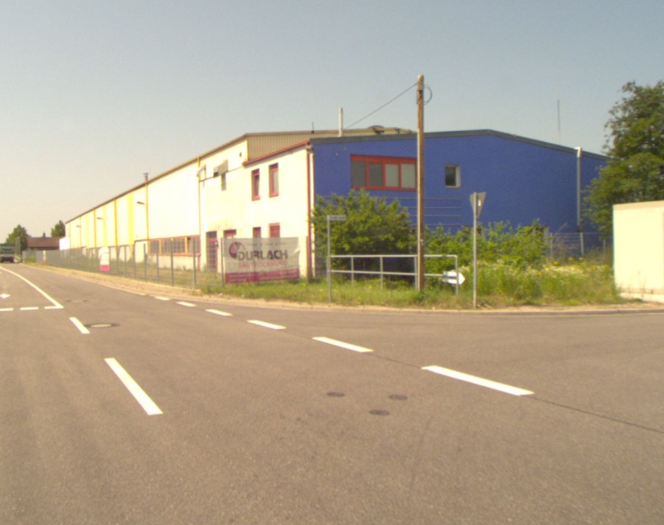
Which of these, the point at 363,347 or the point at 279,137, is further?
the point at 279,137

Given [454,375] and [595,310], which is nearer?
[454,375]

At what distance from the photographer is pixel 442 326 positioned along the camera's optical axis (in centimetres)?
1387

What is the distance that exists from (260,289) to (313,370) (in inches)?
574

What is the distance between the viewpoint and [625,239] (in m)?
19.9

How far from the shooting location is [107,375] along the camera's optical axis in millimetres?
7232

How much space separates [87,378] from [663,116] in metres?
32.5

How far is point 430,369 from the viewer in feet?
27.9

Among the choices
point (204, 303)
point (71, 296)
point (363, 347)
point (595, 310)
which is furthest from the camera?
point (71, 296)

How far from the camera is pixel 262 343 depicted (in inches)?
415

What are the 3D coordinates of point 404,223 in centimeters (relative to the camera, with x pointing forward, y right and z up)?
(2555, 287, 173)

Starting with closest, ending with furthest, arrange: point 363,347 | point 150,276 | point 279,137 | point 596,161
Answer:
point 363,347 → point 150,276 → point 279,137 → point 596,161

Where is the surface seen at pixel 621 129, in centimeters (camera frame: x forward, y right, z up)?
(3306, 1498, 715)

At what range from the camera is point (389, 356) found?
371 inches

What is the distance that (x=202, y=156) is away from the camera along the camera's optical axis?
123 feet

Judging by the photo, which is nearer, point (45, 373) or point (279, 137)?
point (45, 373)

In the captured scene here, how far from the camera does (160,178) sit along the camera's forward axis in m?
47.4

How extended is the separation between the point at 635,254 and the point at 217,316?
1354 cm

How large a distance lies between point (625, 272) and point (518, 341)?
10060 millimetres

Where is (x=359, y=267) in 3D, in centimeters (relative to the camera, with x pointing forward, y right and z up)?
(2388, 83, -18)

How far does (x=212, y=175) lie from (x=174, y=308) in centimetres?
2126

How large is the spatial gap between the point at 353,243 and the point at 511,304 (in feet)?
25.5

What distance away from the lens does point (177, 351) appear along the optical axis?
9.18 meters
